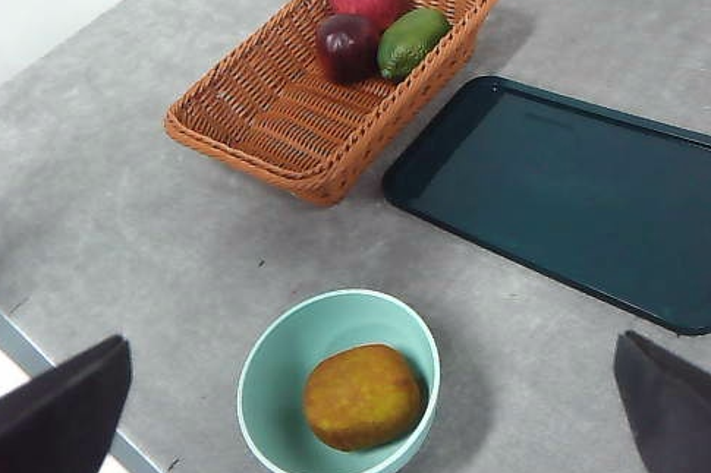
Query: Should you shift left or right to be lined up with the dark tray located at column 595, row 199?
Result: right
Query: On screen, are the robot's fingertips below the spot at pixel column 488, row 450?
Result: no
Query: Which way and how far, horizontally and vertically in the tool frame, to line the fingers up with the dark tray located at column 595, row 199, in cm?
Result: right: 16.3, down: 10.6
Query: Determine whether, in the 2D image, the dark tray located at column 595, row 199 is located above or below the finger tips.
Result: above
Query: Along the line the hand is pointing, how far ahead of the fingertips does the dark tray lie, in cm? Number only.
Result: 34.6
